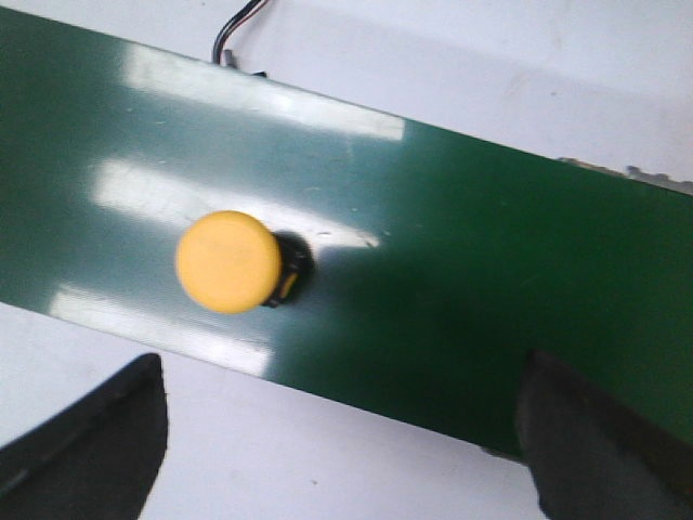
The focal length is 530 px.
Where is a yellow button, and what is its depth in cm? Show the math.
Pixel: (227, 255)
Edge pixels: (177, 262), (280, 262)
Size in pixels = 280 − 177 = 103 px
Real size ≈ 3.6 cm
Depth = focal length × real size / size in pixels = 530 × 3.6 / 103 = 18.5 cm
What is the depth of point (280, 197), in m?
0.27
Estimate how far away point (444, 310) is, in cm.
26.7
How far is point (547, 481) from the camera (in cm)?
10.3
